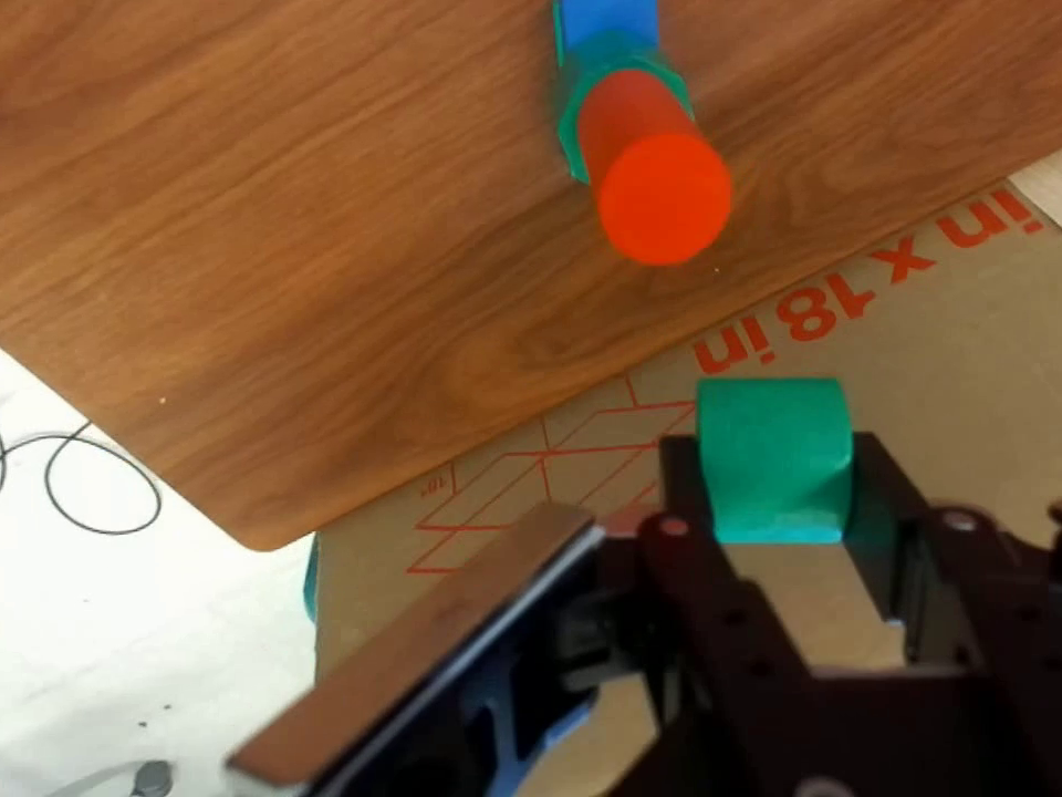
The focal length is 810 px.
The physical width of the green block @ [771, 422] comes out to 3 cm.
